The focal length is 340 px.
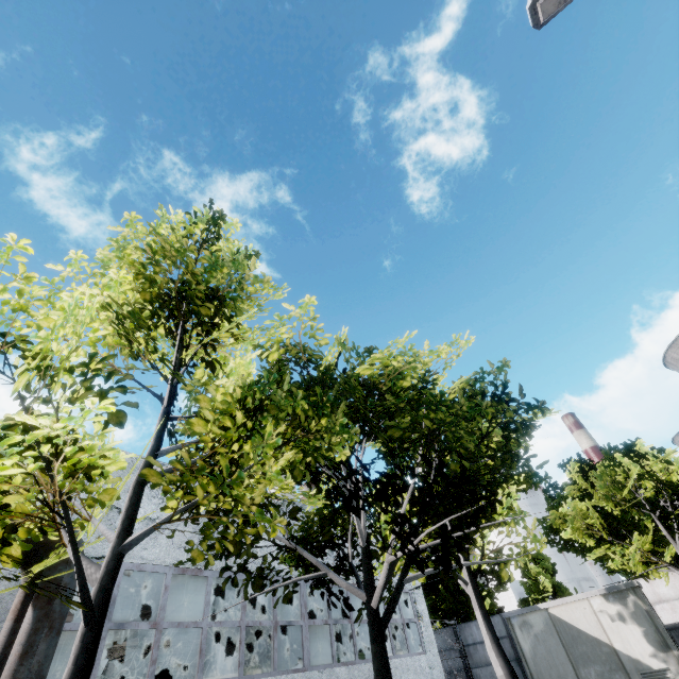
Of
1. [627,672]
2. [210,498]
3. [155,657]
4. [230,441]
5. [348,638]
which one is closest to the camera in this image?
[210,498]

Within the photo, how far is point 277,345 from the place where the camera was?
6.71m

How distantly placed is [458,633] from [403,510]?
1941 centimetres

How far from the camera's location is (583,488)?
50.6ft

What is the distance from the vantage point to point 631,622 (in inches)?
510

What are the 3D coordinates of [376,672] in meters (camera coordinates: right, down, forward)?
(0.59, 5.29, 5.37)

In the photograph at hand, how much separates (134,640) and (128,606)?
12036 millimetres

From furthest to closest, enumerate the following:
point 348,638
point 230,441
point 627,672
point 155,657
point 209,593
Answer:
1. point 348,638
2. point 627,672
3. point 209,593
4. point 155,657
5. point 230,441

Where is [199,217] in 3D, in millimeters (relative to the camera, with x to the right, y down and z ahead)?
(-2784, -2401, 6753)

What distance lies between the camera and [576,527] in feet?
44.2

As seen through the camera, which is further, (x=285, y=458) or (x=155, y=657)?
(x=155, y=657)

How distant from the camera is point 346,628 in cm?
1940

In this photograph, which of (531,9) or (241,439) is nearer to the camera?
(241,439)

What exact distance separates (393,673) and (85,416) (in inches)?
681

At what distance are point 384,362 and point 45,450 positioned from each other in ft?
14.8

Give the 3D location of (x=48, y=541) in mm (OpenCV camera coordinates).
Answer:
(-5296, 3693, 6156)

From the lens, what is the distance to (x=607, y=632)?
1321 cm

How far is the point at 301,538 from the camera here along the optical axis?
317 inches

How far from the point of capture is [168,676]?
17211 millimetres

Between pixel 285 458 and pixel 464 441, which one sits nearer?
pixel 285 458

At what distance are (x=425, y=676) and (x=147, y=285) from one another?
64.4ft

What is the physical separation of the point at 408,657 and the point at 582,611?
24.6ft

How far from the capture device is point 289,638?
21.3 m
